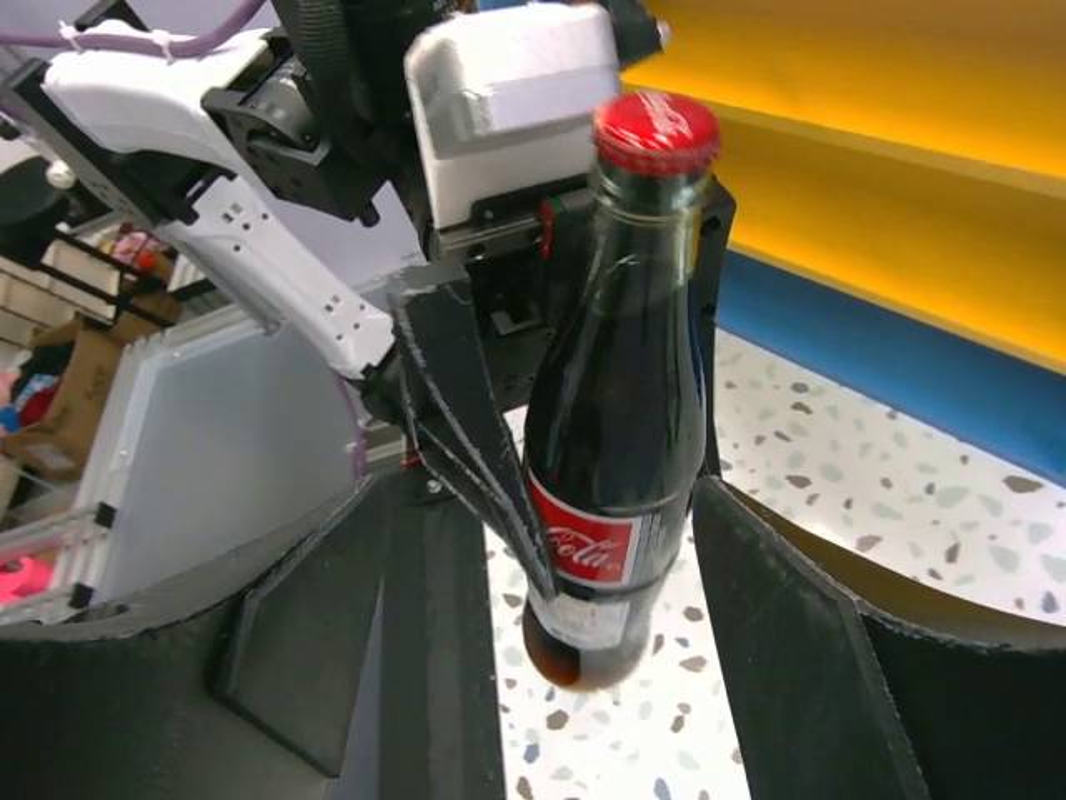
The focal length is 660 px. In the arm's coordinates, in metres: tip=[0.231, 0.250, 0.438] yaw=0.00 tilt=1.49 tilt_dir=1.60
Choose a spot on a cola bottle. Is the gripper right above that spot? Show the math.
Cola bottle: at (617, 417)
Where the gripper would land: (739, 748)
Offset right in the picture ≈ 0.013 m (measured parallel to the ground, though from here the point appears left of the landing spot)
Offset up in the picture ≈ 0.033 m
Picture right, in the arm's axes = (cos(yaw), sin(yaw)) = (cos(0.00), sin(0.00)) = (1.000, 0.000)
Picture up, in the arm's axes = (-sin(yaw), cos(yaw)) = (0.000, 1.000)
Move = offset right × picture right + offset up × picture up = 0.013 × (1.000, 0.000) + 0.033 × (0.000, 1.000) = (0.013, 0.033) m
Goal = tip + move = (0.231, 0.250) + (0.013, 0.033) = (0.244, 0.283) m
Distance to move = √(0.013² + 0.033²) = 0.035 m
Lined up (within 0.02 m)? 0.035 ≥ 0.02, so no
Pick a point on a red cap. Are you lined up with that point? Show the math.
Red cap: at (660, 134)
Where the gripper would land: (739, 748)
Offset right in the picture ≈ 0.042 m (measured parallel to the ground, though from here the point appears left of the landing spot)
Offset up in the picture ≈ 0.053 m
Picture right, in the arm's axes = (cos(yaw), sin(yaw)) = (cos(0.00), sin(0.00)) = (1.000, 0.000)
Picture up, in the arm's axes = (-sin(yaw), cos(yaw)) = (0.000, 1.000)
Move = offset right × picture right + offset up × picture up = 0.042 × (1.000, 0.000) + 0.053 × (0.000, 1.000) = (0.042, 0.053) m
Goal = tip + move = (0.231, 0.250) + (0.042, 0.053) = (0.273, 0.303) m
Distance to move = √(0.042² + 0.053²) = 0.068 m
Lined up (within 0.02 m)? 0.068 ≥ 0.02, so no
